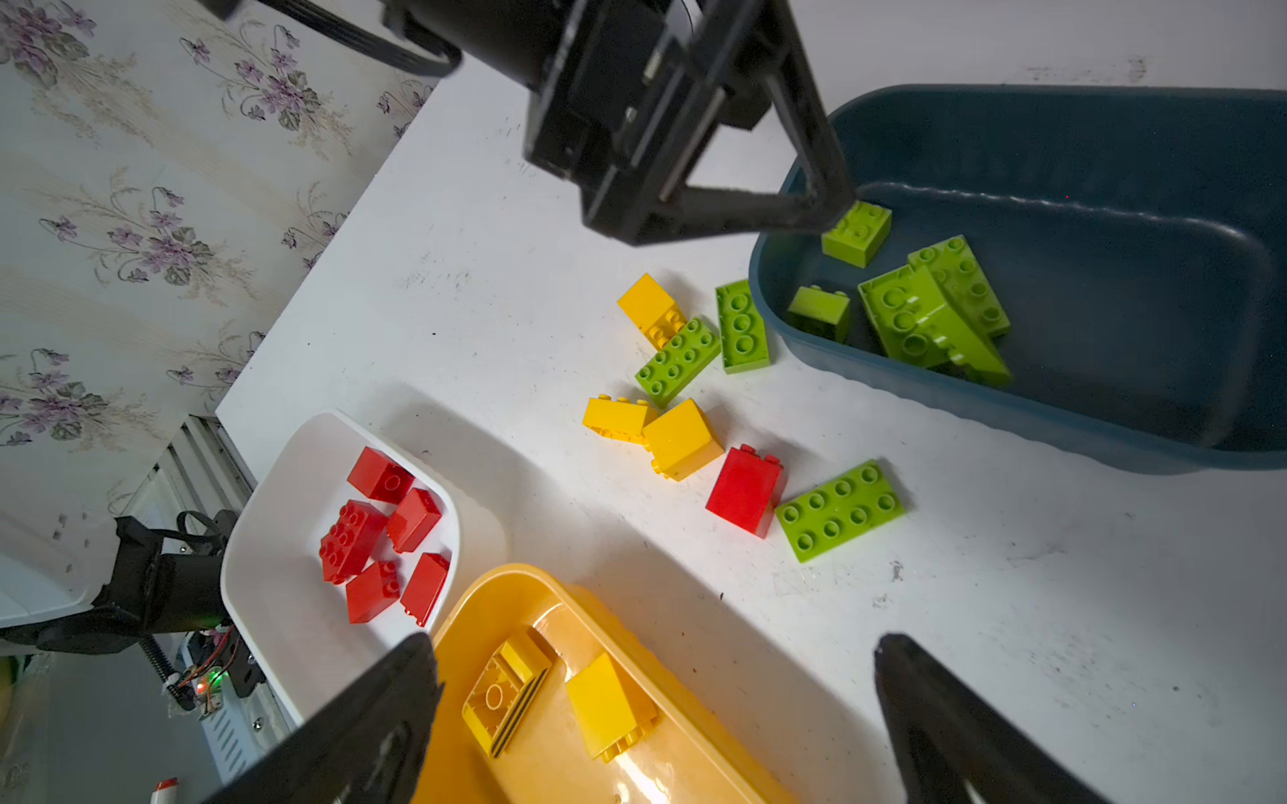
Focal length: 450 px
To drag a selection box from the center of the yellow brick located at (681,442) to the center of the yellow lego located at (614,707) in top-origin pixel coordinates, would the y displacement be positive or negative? positive
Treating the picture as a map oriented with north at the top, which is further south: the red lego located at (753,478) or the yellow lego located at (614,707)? the yellow lego
